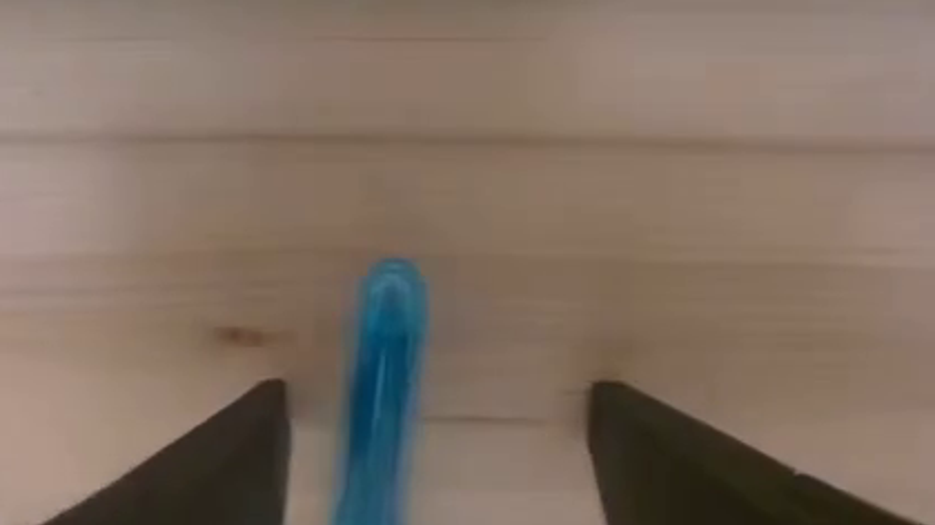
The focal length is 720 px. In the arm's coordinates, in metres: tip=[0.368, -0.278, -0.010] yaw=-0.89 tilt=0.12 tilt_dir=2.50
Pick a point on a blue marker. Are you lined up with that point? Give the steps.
Blue marker: at (381, 443)
Spot straight below the gripper: (447, 411)
Gap right in the picture ≈ -0.009 m
Gap up in the picture ≈ -0.003 m
Picture right, in the arm's axes = (cos(yaw), sin(yaw)) = (cos(-0.89), sin(-0.89)) = (0.629, -0.777)
Picture up, in the arm's axes = (-sin(yaw), cos(yaw)) = (0.777, 0.629)
Move = gap right × picture right + gap up × picture up = -0.009 × (0.629, -0.777) + (-0.003) × (0.777, 0.629) = (-0.008, 0.005) m
New position = tip + move = (0.368, -0.278) + (-0.008, 0.005) = (0.360, -0.273) m
Distance to move = √((-0.008)² + 0.005²) = 0.009 m
Lined up (within 0.02 m)? 0.009 < 0.02, so yes
